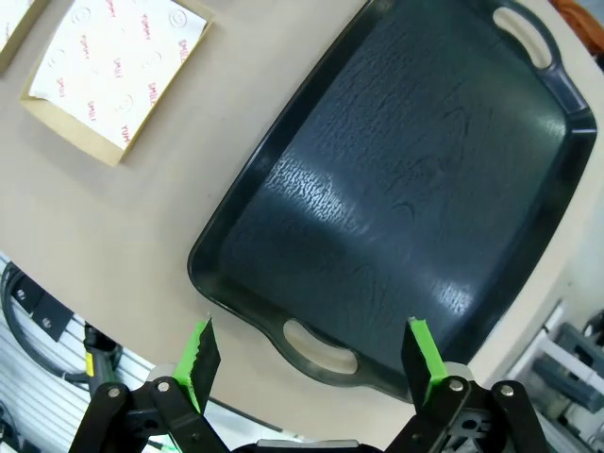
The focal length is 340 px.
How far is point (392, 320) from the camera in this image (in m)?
0.31

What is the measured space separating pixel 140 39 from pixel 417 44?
23.8cm

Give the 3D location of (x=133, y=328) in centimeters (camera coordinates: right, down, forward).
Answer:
(-16.2, 8.9, 28.5)

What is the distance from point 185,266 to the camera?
0.910ft

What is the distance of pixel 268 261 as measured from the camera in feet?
0.94

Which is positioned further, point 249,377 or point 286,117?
point 249,377

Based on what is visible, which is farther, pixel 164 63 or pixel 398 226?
pixel 398 226

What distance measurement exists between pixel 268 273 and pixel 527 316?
0.31m

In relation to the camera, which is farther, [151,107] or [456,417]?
[151,107]

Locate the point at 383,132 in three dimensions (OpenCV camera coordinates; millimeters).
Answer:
(65, -85, 275)

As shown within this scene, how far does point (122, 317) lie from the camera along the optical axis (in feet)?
0.92

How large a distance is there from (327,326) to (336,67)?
224mm

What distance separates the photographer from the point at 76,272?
268 millimetres

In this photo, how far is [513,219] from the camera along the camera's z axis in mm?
309

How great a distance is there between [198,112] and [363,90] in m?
0.14

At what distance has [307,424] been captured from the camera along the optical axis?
1.055 ft

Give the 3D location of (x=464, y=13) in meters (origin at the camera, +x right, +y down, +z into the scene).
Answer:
(0.155, -0.215, 0.261)

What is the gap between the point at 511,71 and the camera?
0.28 meters

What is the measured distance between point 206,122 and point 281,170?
2.91 inches

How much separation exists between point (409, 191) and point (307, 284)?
120 millimetres

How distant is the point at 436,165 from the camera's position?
287mm
